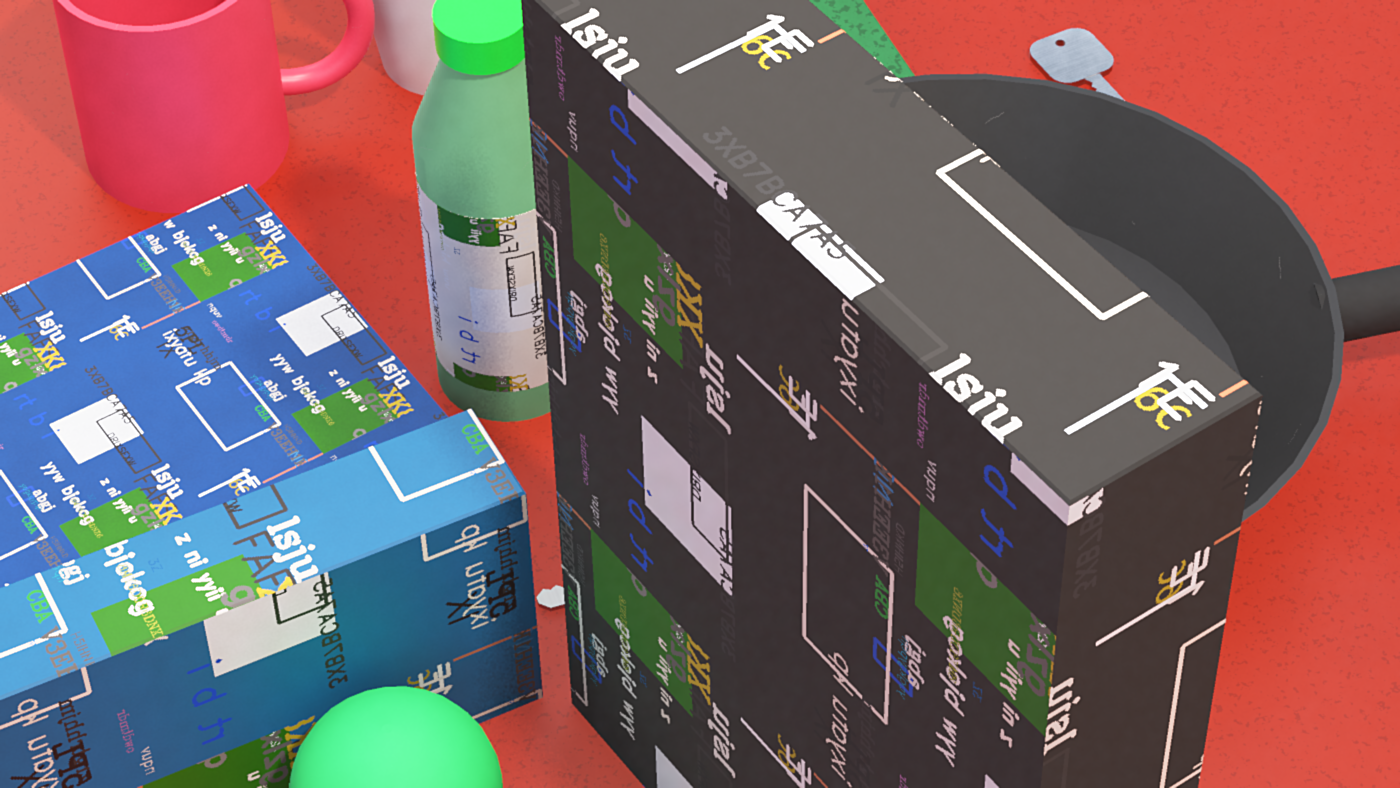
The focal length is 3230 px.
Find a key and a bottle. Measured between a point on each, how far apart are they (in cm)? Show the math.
Key: at (1074, 60), depth: about 121.4 cm
Bottle: at (481, 214), depth: about 102.6 cm
Gap across the image: about 22.1 cm
Depth gap = 121.4 - 102.6 = 18.8 cm
Total distance = sqrt(gap across the image^2 + depth gap^2) = sqrt(22.1^2 + 18.8^2) = 29.0 cm
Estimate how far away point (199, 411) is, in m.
1.071
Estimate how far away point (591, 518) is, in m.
0.926
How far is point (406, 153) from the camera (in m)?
1.190
